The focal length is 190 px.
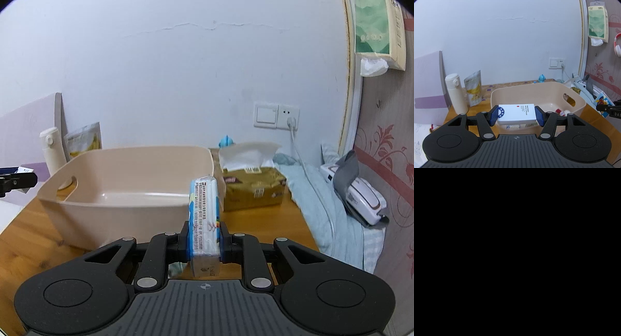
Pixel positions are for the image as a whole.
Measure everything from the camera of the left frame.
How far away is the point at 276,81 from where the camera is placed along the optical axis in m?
0.578

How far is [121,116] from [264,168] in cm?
56.0

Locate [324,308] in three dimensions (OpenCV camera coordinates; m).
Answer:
(0.035, 0.037, 0.039)

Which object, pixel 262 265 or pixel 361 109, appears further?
pixel 361 109

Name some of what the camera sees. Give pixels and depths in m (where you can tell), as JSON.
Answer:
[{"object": "tissue box", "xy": [253, 184], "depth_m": 0.366}, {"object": "table", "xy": [33, 245]}, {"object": "thin blue-and-white pack", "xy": [204, 219], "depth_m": 0.114}]

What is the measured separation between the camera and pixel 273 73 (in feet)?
1.840

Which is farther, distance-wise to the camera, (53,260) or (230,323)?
(53,260)

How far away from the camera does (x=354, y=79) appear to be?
499 mm

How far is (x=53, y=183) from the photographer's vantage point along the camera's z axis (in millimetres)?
285

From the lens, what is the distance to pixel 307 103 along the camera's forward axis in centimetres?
60.3

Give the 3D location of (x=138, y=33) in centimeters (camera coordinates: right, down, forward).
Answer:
(-23.6, -52.0, 49.9)

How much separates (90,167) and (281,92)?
25.17 inches

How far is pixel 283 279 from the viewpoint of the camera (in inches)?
2.73

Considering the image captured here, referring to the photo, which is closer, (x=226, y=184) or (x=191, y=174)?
(x=226, y=184)

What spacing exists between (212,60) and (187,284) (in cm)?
66.5

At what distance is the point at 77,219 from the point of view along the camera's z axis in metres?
0.226

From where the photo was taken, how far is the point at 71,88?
58.6 centimetres

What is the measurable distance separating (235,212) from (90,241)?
0.916 ft
